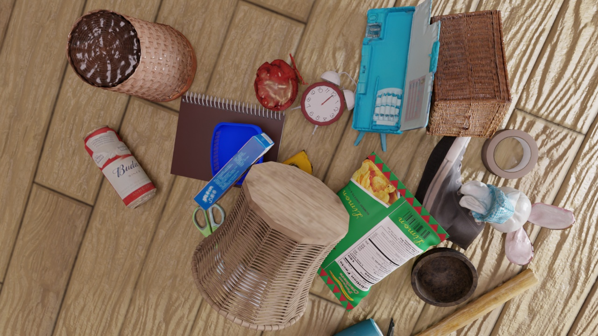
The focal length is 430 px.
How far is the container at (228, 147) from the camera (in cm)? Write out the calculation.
Edges: (211, 174), (260, 129)
Actual size ≈ 12.8 cm
Size in pixels = sqrt((260 - 211)^2 + (174 - 129)^2) = 67 px
Depth = focal length * actual size / size in pixels = 430 * 12.8 / 67 = 82.1 cm
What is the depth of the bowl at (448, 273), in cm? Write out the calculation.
Edges: (410, 276), (478, 276)
Actual size ≈ 13.1 cm
Size in pixels = 478 - 410 = 68 px
Depth = focal length * actual size / size in pixels = 430 * 13.1 / 68 = 82.8 cm
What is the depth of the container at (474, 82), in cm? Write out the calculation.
Edges: (473, 12), (467, 136)
Actual size ≈ 21.3 cm
Size in pixels = sqrt((473 - 467)^2 + (136 - 12)^2) = 124 px
Depth = focal length * actual size / size in pixels = 430 * 21.3 / 124 = 73.9 cm
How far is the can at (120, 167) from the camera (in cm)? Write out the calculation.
Edges: (94, 130), (145, 202)
Actual size ≈ 17.7 cm
Size in pixels = sqrt((145 - 94)^2 + (202 - 130)^2) = 88 px
Depth = focal length * actual size / size in pixels = 430 * 17.7 / 88 = 86.5 cm
